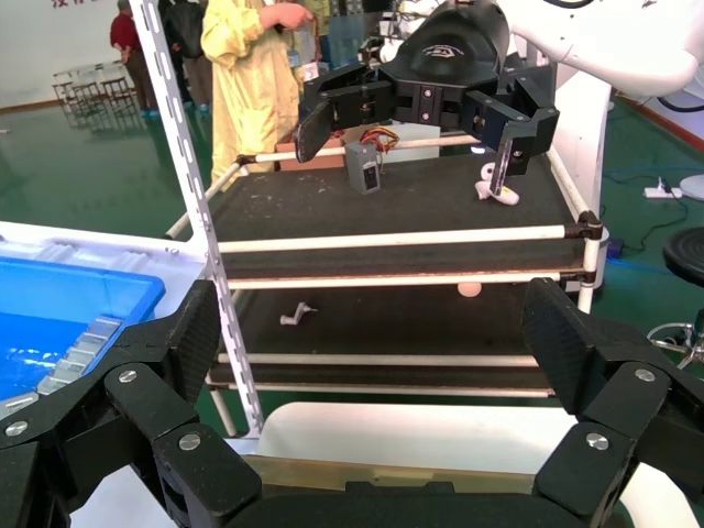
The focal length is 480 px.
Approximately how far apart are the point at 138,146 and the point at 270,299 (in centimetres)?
359.7

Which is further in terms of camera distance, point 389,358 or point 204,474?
point 389,358

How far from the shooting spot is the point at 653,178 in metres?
3.47

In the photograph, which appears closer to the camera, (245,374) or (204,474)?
(204,474)

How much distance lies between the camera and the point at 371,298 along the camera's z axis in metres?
1.75

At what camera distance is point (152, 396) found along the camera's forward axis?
9.7cm

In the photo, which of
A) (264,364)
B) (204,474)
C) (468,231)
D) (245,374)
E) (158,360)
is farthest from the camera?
(264,364)

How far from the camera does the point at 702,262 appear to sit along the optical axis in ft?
5.06

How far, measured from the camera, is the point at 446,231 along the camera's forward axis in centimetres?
117.3

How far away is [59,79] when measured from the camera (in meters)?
5.16

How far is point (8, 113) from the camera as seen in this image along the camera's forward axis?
17.758 ft

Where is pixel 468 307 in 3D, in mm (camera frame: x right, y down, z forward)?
(400, 150, 1660)

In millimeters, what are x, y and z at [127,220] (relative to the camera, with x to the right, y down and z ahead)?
(-1640, -317, 3449)

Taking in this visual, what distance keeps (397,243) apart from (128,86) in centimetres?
514.2

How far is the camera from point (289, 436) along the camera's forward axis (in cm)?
78.6

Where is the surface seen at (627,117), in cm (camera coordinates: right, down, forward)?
(257.2, -137.2, 450.7)

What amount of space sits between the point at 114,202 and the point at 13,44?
2880mm

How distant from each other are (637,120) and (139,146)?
4.71 m

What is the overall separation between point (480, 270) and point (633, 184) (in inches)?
112.56

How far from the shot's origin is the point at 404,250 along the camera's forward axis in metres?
1.21

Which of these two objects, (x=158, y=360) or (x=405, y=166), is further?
(x=405, y=166)

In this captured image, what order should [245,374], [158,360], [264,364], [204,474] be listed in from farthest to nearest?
[264,364], [245,374], [158,360], [204,474]

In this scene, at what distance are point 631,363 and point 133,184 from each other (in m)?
4.36
